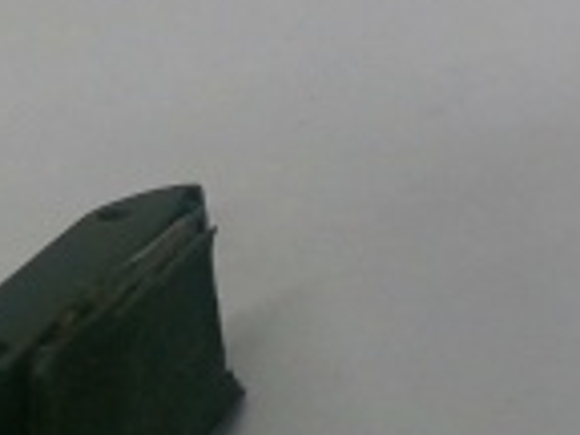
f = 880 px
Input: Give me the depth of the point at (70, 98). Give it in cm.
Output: 13.9
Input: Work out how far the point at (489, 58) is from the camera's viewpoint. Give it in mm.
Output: 131
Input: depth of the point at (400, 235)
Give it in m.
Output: 0.114
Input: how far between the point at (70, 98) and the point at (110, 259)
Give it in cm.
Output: 6.5
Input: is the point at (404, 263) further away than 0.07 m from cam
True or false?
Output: true
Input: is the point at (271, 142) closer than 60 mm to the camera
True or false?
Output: false
